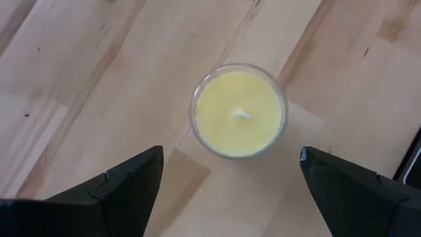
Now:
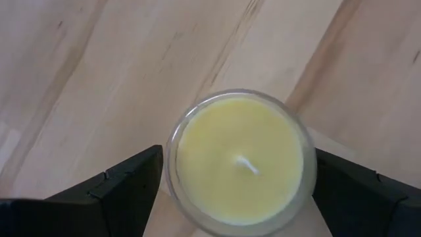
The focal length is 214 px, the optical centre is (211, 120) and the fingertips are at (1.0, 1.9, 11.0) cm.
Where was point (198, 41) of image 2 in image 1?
[209, 40]
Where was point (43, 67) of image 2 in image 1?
[88, 57]
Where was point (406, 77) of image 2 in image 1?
[359, 67]
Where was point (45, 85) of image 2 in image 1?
[89, 71]
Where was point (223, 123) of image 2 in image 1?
[228, 88]
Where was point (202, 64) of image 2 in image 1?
[212, 56]
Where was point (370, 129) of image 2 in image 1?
[334, 104]
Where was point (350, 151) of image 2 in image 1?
[320, 120]
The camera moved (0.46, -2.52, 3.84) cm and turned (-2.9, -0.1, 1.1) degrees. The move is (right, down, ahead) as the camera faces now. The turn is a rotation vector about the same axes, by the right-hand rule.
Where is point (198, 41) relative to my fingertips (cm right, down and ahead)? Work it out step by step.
Match in image 1: (209, 40)
Lens distortion: small
Without the rotation = (209, 40) rotated by (2.9, 0.1, -1.1) degrees = (208, 27)
Shift in y = 27 − 41 = -14 px
Pixels from centre = 27 − 120 = -93 px
Depth = (focal length × move down − pixels from centre × move ahead) / shift = (214 × (-2.52) − (-93) × 3.84) / (-14) = (-539.28 − (-357.12)) / (-14) = -182.16 / (-14) = 13.0 cm
Right of the camera = (x − centre x) × depth / focal length = (198 − 211) × 13.0 / 214 = -0.8 cm
Down from the camera = (y − centre y) × depth / focal length = (41 − 120) × 13.0 / 214 = -4.8 cm
Offset = (right, down, depth) − fingertips = (-0.8, -4.8, 13.0) − (1.0, 1.9, 11.0) = (-1.8, -6.7, 2.0) cm
Would closing now pinch that exact spot? no
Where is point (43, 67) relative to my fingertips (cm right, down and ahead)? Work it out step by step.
Match in image 1: (88, 57)
Lens distortion: small
Without the rotation = (88, 57) rotated by (2.9, 0.1, -1.1) degrees = (85, 48)
Shift in x = 85 − 43 = 42 px
Pixels from centre = 85 − 211 = -126 px
Depth = (focal length × move right − pixels from centre × move ahead) / shift = (214 × 0.46 − (-126) × 3.84) / 42 = (98.44 − (-483.84)) / 42 = 582.28 / 42 = 13.9 cm
Right of the camera ≈ -11.1 cm
Down from the camera ≈ -3.5 cm
Offset = (right, down, depth) − fingertips = (-11.1, -3.5, 13.9) − (1.0, 1.9, 11.0) = (-12.1, -5.4, 2.9) cm
Would closing now pinch that exact spot? no
